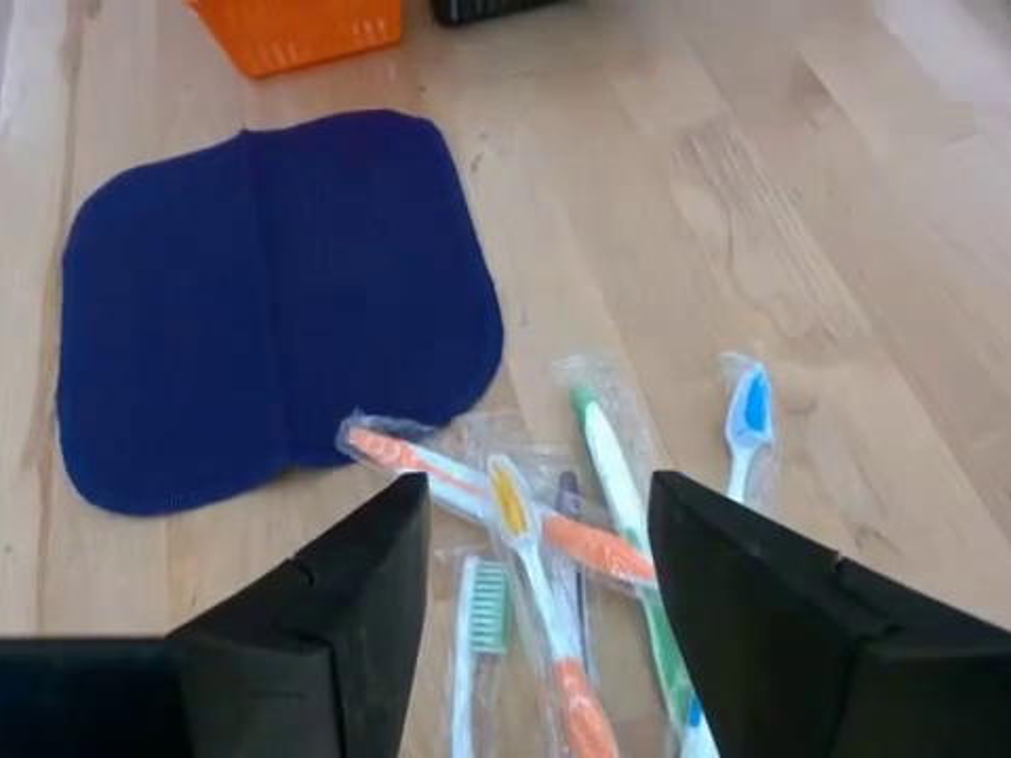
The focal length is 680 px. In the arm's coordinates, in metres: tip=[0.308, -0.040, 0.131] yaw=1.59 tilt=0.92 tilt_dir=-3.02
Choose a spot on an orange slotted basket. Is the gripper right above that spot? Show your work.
Orange slotted basket: pixel (279, 34)
Going straight down, the gripper lands at: (556, 648)
Offset right in the image ~ -0.121 m
Offset up in the image ~ 0.290 m
Image right, in the arm's axes = (cos(yaw), sin(yaw)) = (cos(1.59), sin(1.59)) = (-0.019, 1.000)
Image up, in the arm's axes = (-sin(yaw), cos(yaw)) = (-1.000, -0.019)
Move = offset right * image right + offset up * image up = -0.121 * (-0.019, 1.000) + 0.290 * (-1.000, -0.019) = (-0.288, -0.127) m
New position = tip + move = (0.308, -0.040) + (-0.288, -0.127) = (0.020, -0.167) m
Length of the move = sqrt((-0.288)**2 + (-0.127)**2) = 0.315 m
Lined up (within 0.02 m)? 0.315 >= 0.02, so no
